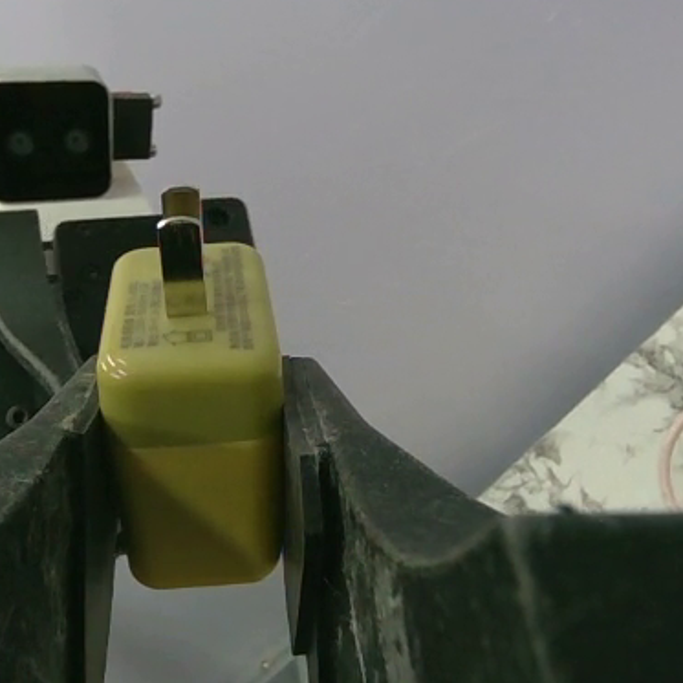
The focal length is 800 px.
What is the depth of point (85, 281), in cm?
24.2
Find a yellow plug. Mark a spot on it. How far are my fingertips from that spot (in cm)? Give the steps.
Where the fingertips would meet: pixel (205, 369), depth ≈ 14.9 cm
Yellow plug: pixel (189, 383), depth ≈ 11.0 cm
Forward = object depth - fingertip depth = 11.0 - 14.9 = -3.9 cm
Right of the fingertips ≈ 0.0 cm
Down from the fingertips ≈ -0.3 cm
Total distance = √(forward² + right² + down²) = √((-3.9)² + 0.0² + (-0.3)²) = 3.9 cm
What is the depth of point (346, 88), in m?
0.66
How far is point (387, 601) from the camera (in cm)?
6.0
